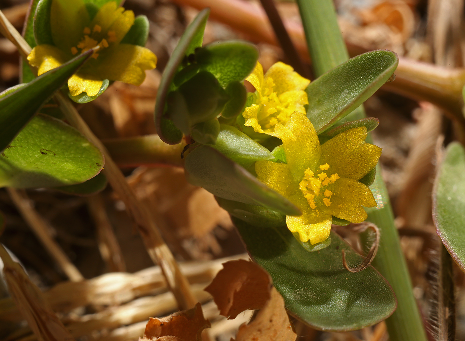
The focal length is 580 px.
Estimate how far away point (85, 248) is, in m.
0.062
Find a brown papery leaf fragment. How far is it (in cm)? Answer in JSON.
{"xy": [240, 288], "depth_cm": 4.1}
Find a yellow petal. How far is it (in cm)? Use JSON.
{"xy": [123, 64], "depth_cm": 4.2}
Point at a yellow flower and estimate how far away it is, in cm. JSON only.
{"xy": [321, 176], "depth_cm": 4.0}
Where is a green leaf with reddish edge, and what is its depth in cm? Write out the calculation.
Position in the image: (320, 280)
Opposite edges: (232, 219), (387, 316)
Size in pixels = √((387 - 232)² + (316 - 219)²) = 183 px
Real size ≈ 1.3 cm
Distance from the camera = focal length · real size / size in pixels = 580 · 1.3 / 183 = 4.1 cm
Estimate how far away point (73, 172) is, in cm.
3.9
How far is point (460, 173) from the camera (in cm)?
5.2
